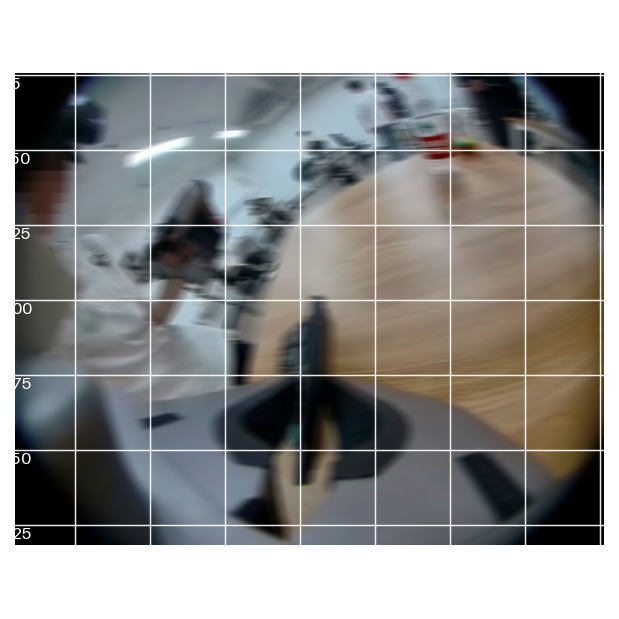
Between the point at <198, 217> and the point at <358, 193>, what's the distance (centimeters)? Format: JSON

{"answer_cm": 41.0}

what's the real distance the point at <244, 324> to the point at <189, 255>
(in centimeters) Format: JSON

{"answer_cm": 221.5}

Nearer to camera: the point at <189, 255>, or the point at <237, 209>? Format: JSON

{"answer": "point at <189, 255>"}

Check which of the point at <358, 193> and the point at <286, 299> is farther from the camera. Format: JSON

{"answer": "point at <358, 193>"}

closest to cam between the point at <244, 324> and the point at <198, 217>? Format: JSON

{"answer": "point at <198, 217>"}

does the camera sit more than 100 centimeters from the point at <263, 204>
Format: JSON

{"answer": true}

